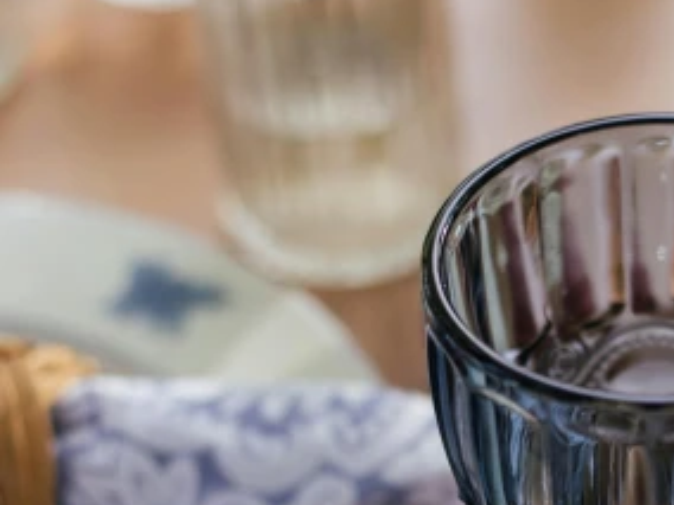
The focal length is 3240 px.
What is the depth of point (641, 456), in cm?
56.8
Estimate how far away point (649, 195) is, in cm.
63.5
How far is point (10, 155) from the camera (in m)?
0.865
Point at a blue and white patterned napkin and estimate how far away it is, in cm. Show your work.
Location: (243, 470)
Opposite edges: (58, 475), (447, 465)
Span in pixels = sqrt((447 - 58)**2 + (475 - 465)**2) = 389 px
Physical span ~ 8.4 cm
Distance from the camera = focal length * physical span / span in pixels = 3240 * 8.4 / 389 = 70.0 cm
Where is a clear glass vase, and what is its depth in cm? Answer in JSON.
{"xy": [323, 34], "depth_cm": 79.8}
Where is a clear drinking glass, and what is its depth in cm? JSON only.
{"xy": [665, 501], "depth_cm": 57.6}
